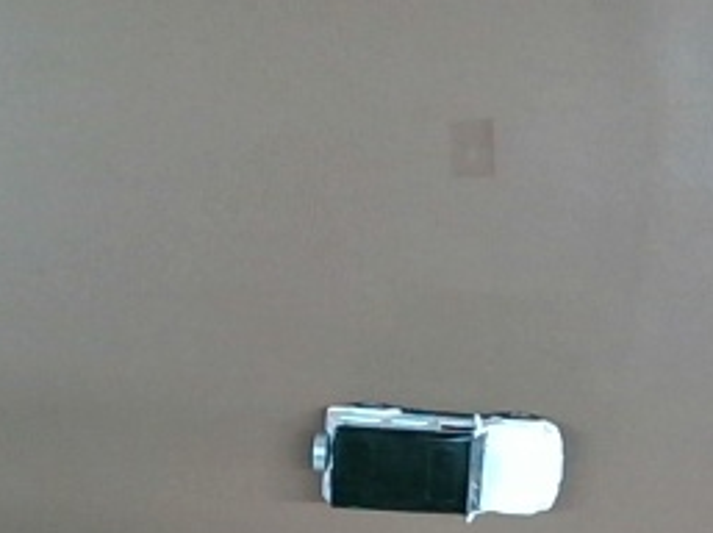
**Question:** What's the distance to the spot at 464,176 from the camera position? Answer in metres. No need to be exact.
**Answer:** 0.58 m

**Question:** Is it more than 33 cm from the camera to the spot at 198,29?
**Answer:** yes

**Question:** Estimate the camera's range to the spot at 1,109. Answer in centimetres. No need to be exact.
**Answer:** 59 cm

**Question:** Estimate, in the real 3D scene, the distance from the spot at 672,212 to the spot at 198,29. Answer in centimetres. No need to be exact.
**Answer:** 27 cm

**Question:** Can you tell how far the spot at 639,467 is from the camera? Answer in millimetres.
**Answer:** 581 mm

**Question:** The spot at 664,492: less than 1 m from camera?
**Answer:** yes

